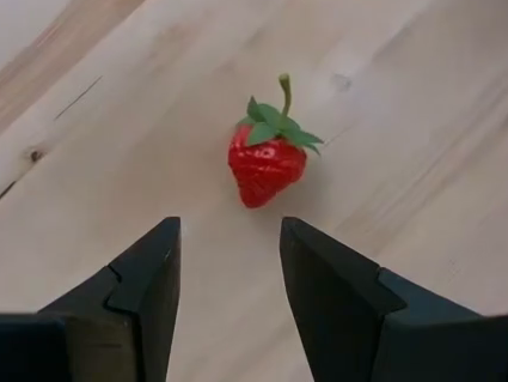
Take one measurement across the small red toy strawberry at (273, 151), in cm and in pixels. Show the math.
True size ≈ 3.6 cm
Endpoints: (247, 114), (295, 181)
Size in pixels = √((295 - 247)² + (181 - 114)²) = 82 px
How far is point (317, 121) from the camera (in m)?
0.176
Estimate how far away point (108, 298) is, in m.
0.062
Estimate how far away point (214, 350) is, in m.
0.174
